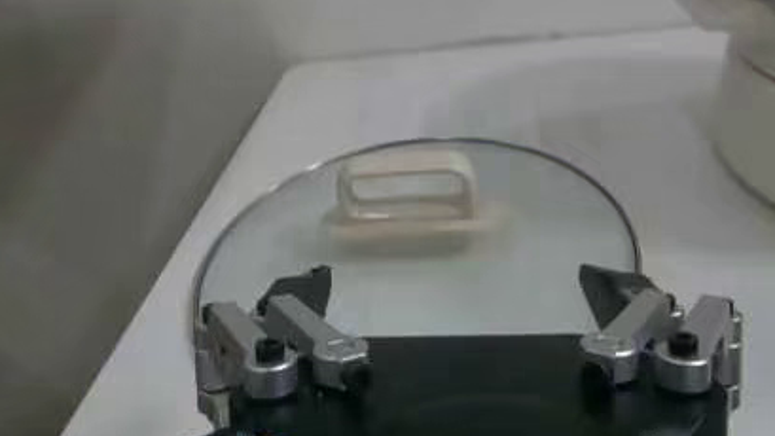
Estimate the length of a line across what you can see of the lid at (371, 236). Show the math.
Physical size ~ 28.7 cm
Edges: (218, 236), (633, 236)
Size in pixels = 633 - 218 = 415 px
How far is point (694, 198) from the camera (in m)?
0.43
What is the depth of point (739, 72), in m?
0.40
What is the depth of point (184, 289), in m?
0.41
